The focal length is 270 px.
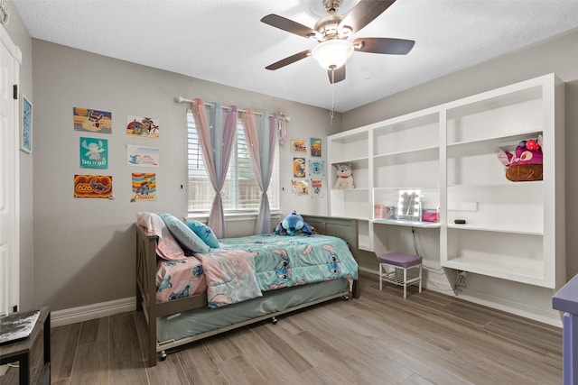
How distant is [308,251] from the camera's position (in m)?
2.66

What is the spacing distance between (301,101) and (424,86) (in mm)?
1576

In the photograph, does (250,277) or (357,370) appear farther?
(250,277)

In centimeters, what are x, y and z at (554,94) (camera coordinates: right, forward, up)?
(212, 219, 78)

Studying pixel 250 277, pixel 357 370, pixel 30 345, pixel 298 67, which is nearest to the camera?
pixel 30 345

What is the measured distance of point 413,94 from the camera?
11.4 feet

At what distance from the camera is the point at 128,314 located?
2.65 metres

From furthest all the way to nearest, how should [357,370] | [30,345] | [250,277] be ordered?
[250,277]
[357,370]
[30,345]

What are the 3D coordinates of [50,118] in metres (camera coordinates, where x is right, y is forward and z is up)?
(-2.08, 2.40, 0.65)

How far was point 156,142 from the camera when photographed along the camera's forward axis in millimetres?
2875

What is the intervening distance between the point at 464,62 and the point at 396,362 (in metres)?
2.89

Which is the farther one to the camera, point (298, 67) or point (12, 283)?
point (298, 67)

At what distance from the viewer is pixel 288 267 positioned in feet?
8.14

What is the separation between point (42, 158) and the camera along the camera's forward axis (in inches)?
93.2

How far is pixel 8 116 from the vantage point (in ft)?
5.82

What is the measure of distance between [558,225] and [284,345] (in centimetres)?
238

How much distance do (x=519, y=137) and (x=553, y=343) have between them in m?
1.69

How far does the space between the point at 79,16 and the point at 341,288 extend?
327cm

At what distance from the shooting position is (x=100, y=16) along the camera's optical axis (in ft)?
6.80

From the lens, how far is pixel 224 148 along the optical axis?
3201 mm

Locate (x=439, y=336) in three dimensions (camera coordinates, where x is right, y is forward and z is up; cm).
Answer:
(118, 215, -113)

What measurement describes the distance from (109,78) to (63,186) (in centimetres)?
110

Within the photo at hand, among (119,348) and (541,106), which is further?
(541,106)
